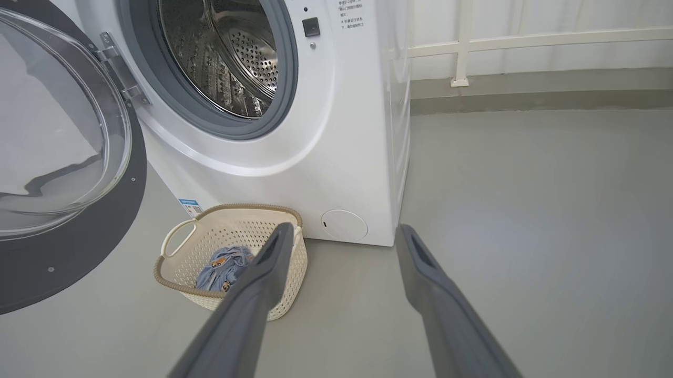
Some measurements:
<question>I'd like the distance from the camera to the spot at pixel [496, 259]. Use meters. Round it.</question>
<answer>I'd say 0.51m.</answer>
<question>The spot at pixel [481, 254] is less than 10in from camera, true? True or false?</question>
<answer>false</answer>
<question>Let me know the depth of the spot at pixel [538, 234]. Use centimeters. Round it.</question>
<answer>I'd estimate 53cm.</answer>
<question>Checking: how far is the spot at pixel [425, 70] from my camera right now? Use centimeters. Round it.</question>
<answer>About 110cm.</answer>
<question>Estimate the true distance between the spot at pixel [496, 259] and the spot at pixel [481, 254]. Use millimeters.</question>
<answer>I get 27mm.</answer>
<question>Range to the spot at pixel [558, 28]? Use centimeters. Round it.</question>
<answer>The depth is 85cm.</answer>
